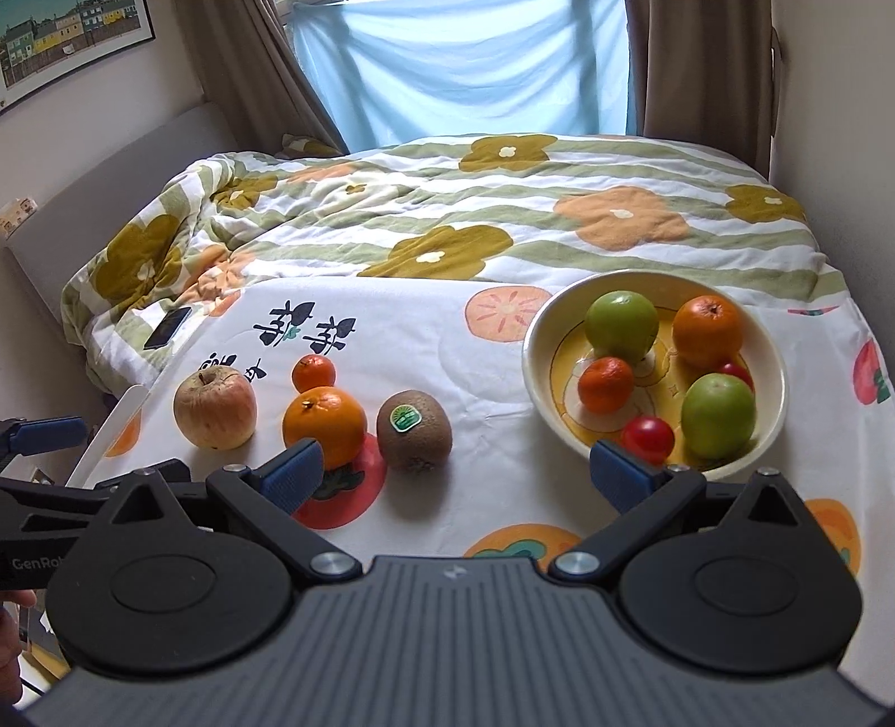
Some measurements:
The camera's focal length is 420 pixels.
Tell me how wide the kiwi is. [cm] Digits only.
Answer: 4.8
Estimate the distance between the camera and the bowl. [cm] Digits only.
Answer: 31.9
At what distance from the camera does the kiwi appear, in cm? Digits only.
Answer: 25.5
